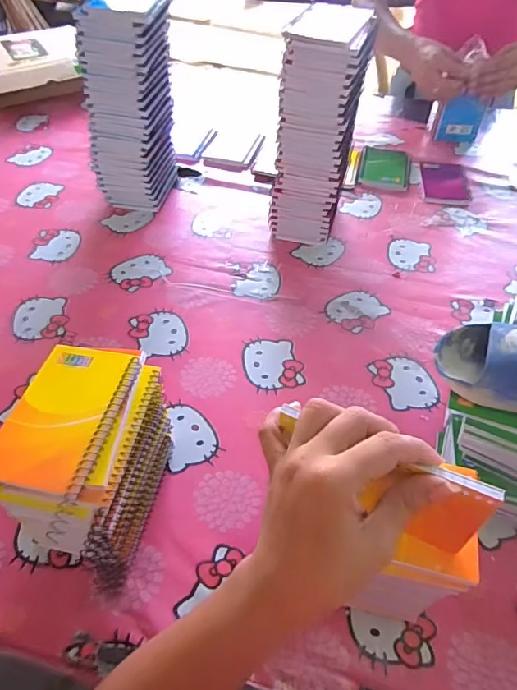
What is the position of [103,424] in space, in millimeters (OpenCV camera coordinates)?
(-123, 63, 375)

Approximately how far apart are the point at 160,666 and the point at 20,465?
0.553 feet

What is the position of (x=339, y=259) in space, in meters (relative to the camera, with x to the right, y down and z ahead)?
(0.125, -0.131, 0.731)

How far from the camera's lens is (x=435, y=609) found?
41.6 centimetres

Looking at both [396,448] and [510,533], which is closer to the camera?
[396,448]

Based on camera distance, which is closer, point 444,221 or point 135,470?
point 135,470

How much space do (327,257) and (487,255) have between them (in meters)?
0.26

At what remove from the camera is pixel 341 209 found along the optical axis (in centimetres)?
82.9

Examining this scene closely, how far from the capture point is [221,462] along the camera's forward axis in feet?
1.67

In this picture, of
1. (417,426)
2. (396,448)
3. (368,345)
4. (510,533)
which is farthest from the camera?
(368,345)

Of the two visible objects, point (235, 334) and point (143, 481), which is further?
point (235, 334)

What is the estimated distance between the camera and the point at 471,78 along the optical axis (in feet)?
2.94

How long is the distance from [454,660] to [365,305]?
421mm

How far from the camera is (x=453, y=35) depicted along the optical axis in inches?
42.53

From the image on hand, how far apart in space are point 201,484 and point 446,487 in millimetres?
292

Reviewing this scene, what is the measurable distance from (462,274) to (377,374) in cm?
25.1

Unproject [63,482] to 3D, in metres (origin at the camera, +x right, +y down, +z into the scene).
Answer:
(-0.140, 0.099, 0.341)

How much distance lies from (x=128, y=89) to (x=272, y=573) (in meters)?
0.68

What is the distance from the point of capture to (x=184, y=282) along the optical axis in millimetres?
697

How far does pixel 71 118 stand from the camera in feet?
3.34

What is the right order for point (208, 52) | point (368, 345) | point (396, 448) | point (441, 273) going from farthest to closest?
point (208, 52)
point (441, 273)
point (368, 345)
point (396, 448)

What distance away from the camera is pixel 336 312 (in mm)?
657

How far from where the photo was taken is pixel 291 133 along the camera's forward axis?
0.65 m
